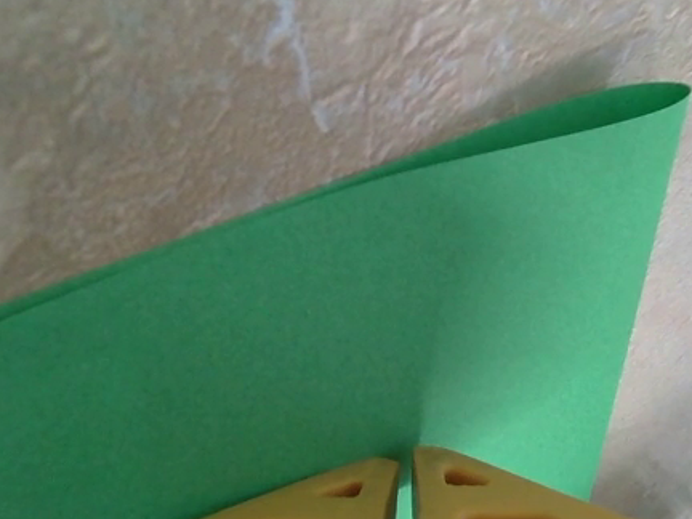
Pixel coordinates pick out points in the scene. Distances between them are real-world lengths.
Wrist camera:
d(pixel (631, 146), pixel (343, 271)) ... 1.8 in.
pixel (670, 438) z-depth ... 6.0 in.
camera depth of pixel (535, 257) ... 3.2 in.
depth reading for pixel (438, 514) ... 2.8 in.
